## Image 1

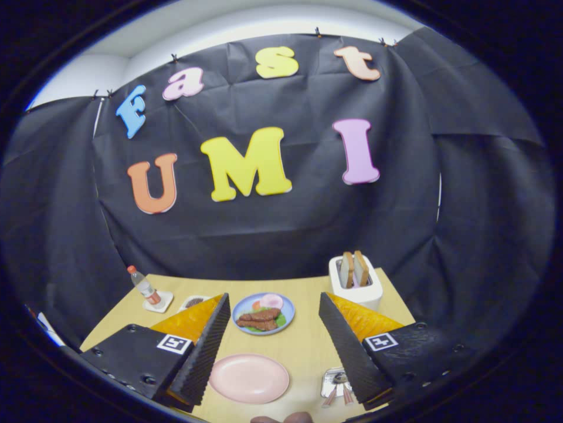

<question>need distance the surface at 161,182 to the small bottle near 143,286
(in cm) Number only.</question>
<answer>55.2</answer>
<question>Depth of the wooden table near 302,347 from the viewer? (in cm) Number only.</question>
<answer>38.0</answer>
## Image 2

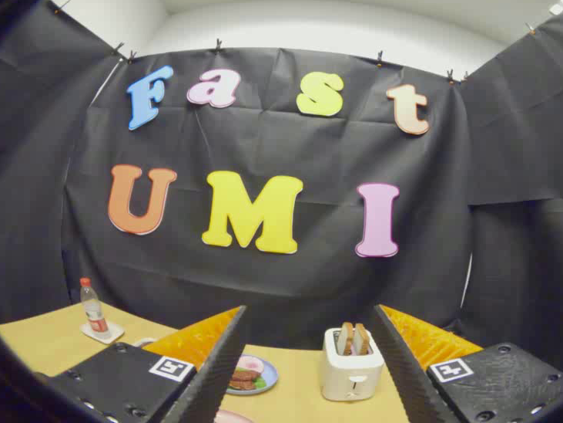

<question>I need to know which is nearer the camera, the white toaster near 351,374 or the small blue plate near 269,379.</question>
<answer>white toaster</answer>
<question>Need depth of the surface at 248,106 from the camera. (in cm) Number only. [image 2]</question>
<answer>91.8</answer>
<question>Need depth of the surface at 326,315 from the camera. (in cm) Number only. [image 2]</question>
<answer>82.5</answer>
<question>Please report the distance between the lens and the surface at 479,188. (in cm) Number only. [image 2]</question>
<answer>77.8</answer>
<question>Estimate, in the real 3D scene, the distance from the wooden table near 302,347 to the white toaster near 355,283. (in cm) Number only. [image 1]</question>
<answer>25.3</answer>
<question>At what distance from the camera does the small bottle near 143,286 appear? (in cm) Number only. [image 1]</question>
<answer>48.6</answer>
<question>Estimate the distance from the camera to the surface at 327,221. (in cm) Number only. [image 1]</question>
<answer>77.9</answer>
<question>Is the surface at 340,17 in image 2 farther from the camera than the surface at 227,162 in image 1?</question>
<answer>yes</answer>
